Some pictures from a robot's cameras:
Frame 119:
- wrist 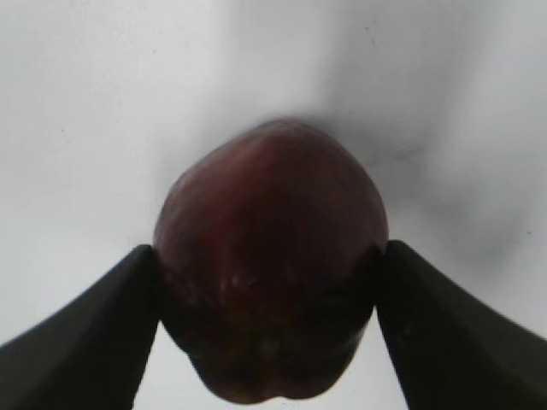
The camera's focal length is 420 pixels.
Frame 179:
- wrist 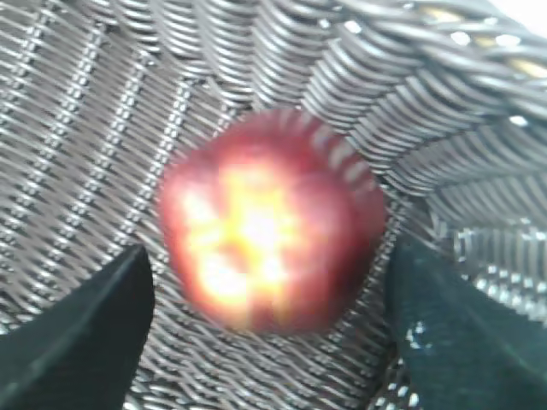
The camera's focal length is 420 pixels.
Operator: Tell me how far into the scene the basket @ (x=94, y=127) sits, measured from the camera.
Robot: Close to 188 mm.
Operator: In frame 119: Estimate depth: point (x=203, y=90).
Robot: 149 mm, roughly.
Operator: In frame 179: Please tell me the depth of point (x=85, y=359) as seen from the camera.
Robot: About 74 mm from the camera.
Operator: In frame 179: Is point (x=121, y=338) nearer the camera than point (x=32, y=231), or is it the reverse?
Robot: Should be point (x=121, y=338).
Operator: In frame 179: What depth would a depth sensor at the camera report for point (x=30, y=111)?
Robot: The depth is 188 mm.
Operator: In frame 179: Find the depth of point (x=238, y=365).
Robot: Roughly 196 mm.
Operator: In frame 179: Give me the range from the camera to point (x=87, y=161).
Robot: It's 190 mm away.
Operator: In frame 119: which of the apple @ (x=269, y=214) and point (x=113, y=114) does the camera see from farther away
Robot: The farther one is point (x=113, y=114).
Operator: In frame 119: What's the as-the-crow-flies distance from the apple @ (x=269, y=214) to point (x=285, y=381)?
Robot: Roughly 40 mm.
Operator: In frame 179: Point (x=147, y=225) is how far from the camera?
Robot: Its depth is about 191 mm.
